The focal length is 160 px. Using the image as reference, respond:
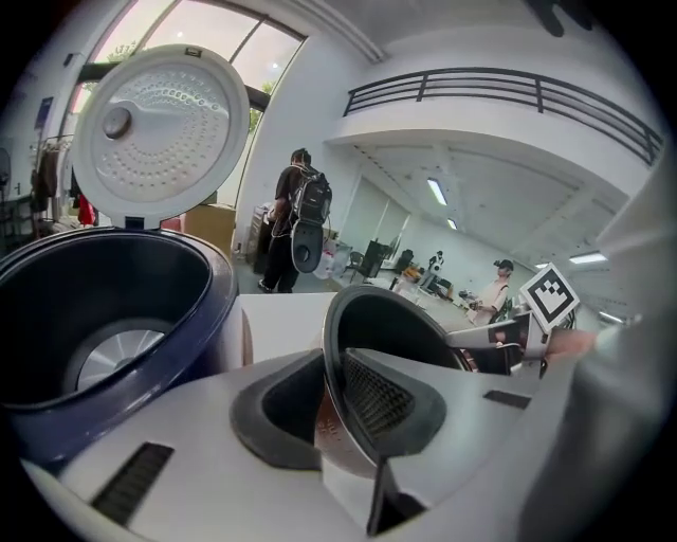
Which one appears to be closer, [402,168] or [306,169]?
[306,169]

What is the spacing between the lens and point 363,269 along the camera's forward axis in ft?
14.902

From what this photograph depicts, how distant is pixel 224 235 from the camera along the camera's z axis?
153.0cm

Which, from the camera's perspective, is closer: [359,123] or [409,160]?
[359,123]

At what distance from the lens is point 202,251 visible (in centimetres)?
15.2

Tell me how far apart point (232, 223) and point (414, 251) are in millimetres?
5839

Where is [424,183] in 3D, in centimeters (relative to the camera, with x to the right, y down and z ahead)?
(218.9, -207.6, 321.8)

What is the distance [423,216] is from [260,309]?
6369mm

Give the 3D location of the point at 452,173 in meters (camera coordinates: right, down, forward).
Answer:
(2.025, -1.658, 2.081)

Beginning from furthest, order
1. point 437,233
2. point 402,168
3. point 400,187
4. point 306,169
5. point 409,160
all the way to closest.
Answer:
point 437,233, point 400,187, point 402,168, point 409,160, point 306,169

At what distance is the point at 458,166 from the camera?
1.925 metres

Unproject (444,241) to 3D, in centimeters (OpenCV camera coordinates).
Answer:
(393.9, -101.2, 489.5)

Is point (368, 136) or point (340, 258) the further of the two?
point (340, 258)

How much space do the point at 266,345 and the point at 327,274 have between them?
264.6cm

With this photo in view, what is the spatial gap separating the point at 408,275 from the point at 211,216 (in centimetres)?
564.6

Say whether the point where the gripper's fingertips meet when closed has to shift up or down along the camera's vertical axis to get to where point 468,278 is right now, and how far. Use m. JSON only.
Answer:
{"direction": "down", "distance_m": 0.231}

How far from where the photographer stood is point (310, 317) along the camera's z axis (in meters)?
0.480

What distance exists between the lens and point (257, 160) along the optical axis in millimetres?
2130

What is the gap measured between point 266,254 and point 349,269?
2.671 meters

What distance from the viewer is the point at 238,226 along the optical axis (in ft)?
8.024

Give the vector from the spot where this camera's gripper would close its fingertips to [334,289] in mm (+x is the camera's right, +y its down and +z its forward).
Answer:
(23, 264, 2529)

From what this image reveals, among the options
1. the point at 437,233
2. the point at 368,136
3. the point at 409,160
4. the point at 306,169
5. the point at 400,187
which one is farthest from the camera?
the point at 437,233

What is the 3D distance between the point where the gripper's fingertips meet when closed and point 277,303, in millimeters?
421

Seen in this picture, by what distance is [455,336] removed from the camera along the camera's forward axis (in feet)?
0.593

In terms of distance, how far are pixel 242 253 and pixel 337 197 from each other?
90.09 inches

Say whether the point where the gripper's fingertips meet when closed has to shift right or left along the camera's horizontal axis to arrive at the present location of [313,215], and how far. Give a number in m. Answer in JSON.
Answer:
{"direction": "left", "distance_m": 0.174}

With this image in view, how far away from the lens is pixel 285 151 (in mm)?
2290
